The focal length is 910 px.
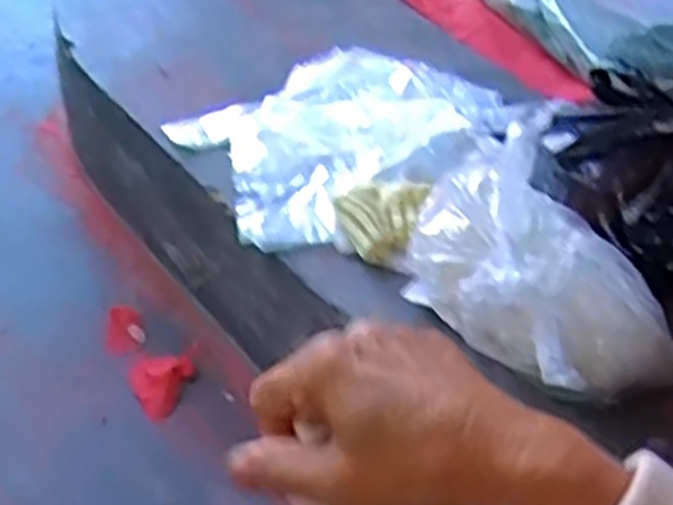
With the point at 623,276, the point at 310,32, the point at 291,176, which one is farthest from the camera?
the point at 310,32

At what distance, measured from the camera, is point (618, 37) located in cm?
101.3

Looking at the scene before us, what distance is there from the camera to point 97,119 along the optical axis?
101.9 centimetres

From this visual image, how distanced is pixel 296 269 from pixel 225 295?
0.499ft

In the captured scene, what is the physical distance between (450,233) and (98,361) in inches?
16.20

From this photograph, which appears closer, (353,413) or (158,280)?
(353,413)

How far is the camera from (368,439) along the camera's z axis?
313mm

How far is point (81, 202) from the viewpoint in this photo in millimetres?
1081

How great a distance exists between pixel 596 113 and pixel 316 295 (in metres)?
0.31

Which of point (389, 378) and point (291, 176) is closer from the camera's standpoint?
point (389, 378)

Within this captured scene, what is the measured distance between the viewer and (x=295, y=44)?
3.568ft

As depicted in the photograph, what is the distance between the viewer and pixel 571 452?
306 millimetres

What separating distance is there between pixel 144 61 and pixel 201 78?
0.225 ft

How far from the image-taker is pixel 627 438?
721 millimetres

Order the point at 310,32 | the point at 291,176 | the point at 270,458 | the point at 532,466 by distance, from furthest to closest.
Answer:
the point at 310,32
the point at 291,176
the point at 270,458
the point at 532,466

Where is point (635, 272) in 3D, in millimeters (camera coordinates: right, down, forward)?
(234, 16, 719)

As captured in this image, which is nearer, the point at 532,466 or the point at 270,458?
the point at 532,466

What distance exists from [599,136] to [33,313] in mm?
592

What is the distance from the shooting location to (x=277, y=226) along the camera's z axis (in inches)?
33.03

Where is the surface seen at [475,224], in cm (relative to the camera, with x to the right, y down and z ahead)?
(10.9, -2.2, 71.6)

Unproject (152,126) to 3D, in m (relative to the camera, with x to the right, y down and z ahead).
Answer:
(-0.190, -0.130, 0.936)

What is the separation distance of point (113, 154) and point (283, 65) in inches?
8.66

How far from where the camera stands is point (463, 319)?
2.372 ft
